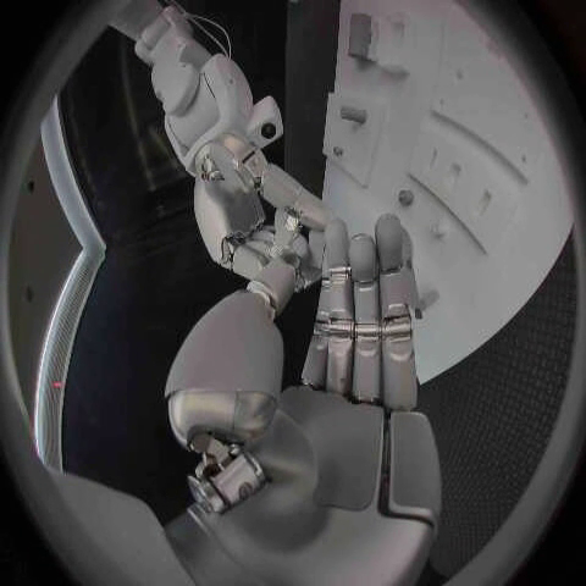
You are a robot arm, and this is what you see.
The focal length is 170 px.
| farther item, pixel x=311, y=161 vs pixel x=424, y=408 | pixel x=311, y=161 |
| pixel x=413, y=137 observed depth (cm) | 13 |
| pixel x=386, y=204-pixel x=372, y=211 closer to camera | pixel x=386, y=204 |
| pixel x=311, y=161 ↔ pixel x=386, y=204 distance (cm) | 28 |
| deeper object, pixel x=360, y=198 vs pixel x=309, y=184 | pixel x=309, y=184 |
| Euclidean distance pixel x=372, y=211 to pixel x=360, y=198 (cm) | 3 |
